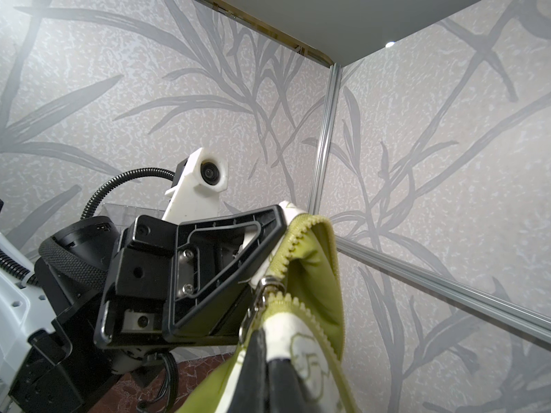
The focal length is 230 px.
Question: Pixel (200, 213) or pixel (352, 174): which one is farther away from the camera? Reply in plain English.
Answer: Pixel (352, 174) is farther.

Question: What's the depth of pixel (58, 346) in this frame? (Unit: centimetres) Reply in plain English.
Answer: It's 17.9 cm away.

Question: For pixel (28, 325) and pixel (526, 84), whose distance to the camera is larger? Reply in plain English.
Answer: Pixel (526, 84) is deeper.

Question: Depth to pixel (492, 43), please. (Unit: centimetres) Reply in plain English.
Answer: It's 48.3 cm away.

